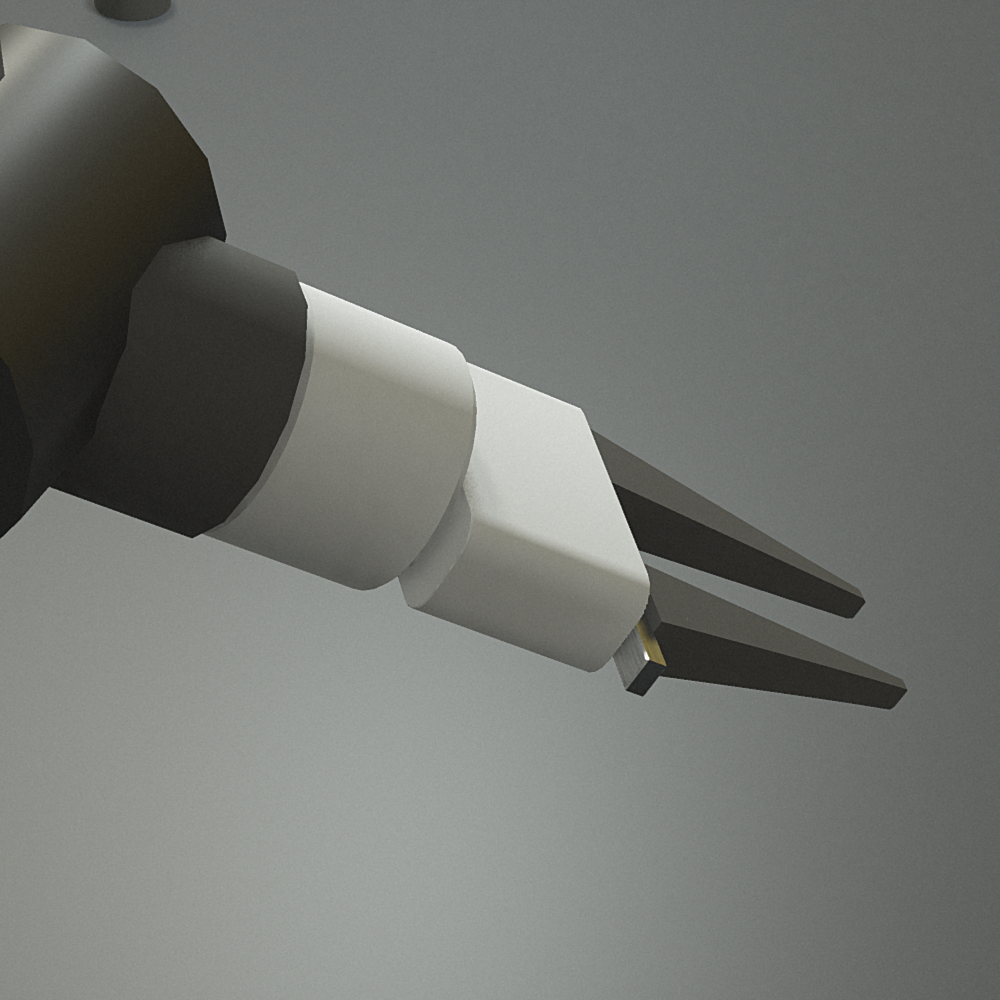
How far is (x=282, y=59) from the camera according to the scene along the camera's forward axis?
1293mm

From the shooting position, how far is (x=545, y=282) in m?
1.17

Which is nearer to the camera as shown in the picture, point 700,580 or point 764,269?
point 700,580

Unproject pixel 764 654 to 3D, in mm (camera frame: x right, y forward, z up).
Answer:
(64, 798, -37)

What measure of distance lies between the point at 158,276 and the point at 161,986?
0.24m

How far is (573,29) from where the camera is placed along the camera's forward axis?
52.08 inches

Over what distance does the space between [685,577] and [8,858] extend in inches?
9.37

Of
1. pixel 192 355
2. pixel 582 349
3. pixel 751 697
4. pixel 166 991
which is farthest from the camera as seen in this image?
pixel 582 349

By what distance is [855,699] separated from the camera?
2.709ft

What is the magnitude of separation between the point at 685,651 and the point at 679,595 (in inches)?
0.57

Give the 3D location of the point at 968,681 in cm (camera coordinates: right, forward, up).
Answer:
(14.1, 99.2, -5.4)

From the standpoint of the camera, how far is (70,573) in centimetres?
101.9

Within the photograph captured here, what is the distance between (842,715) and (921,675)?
3.2 cm

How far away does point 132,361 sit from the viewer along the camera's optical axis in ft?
2.33

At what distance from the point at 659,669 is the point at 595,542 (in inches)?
1.31

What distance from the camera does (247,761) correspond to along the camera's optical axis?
3.116 feet

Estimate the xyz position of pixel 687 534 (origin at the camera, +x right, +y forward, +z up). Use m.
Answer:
(0.047, 0.833, -0.009)

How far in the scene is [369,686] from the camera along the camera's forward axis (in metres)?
0.98

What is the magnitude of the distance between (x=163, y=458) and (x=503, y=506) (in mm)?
83

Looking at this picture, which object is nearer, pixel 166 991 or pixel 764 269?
pixel 166 991

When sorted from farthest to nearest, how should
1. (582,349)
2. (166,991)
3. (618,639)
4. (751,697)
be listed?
(582,349)
(751,697)
(166,991)
(618,639)

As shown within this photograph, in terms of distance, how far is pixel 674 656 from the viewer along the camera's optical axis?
785 millimetres
